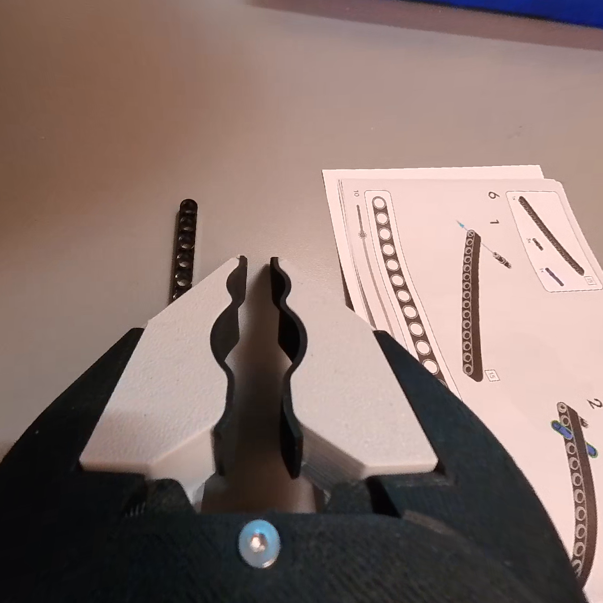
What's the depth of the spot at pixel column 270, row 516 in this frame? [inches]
2.1 inches.
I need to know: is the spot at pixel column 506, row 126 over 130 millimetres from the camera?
Yes.
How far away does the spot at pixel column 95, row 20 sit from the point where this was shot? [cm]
16.2 centimetres.
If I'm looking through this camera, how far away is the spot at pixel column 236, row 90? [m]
0.174 metres.
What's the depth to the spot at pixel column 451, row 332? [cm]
16.0 centimetres.
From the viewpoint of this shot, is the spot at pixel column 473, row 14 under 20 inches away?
Yes.
